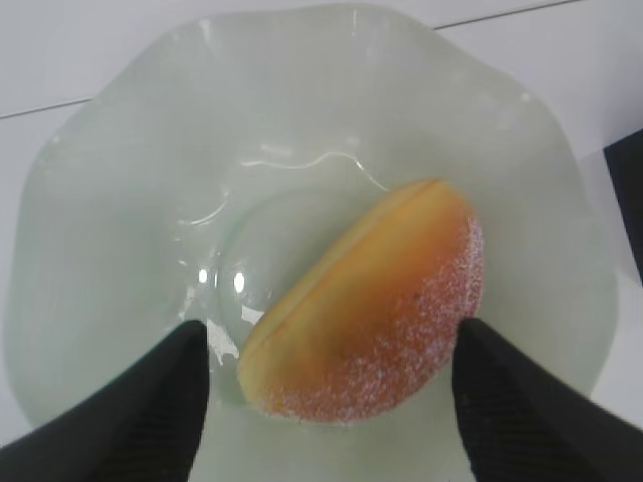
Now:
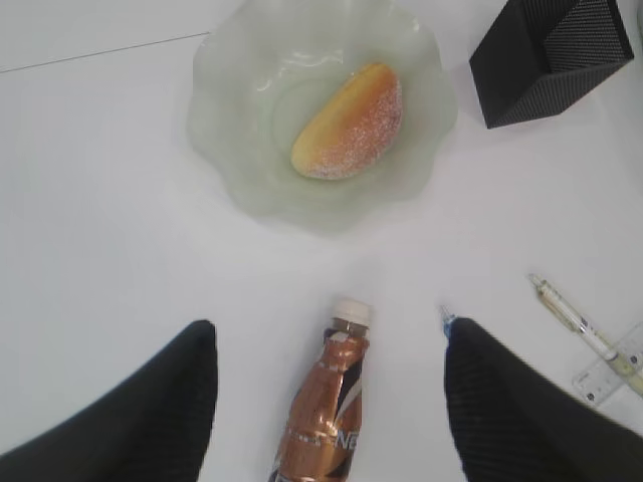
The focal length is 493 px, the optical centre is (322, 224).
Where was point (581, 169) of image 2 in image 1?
out of view
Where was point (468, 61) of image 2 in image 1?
[602, 151]
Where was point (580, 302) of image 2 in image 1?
out of view
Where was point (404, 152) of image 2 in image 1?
hidden
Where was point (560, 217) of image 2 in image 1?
out of view
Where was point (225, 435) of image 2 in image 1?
out of view
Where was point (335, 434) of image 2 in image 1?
out of view
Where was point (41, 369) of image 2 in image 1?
out of view
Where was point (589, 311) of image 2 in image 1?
out of view
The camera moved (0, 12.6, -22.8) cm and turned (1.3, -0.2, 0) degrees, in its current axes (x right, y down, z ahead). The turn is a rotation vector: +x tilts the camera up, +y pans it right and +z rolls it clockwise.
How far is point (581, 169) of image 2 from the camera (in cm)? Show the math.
Same point in image 1: out of view, so can't triangulate
Depth by eye ≈ 45.7 cm
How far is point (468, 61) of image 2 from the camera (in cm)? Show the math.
Same point in image 1: (602, 151)
Lens distortion: small
Corrected for the turn = (602, 151) rotated by (-1.3, 0.2, 0) degrees = (603, 162)
Shift in x = 603 − 468 = 135 px
Pixels from centre = 603 − 322 = 281 px
Depth = (focal length × move right − pixels from centre × move ahead) ÷ shift = (493 × 0 − 281 × (-22.8)) ÷ 135 = (0 − (-6406.8)) ÷ 135 = 6406.8 ÷ 135 = 47.5 cm
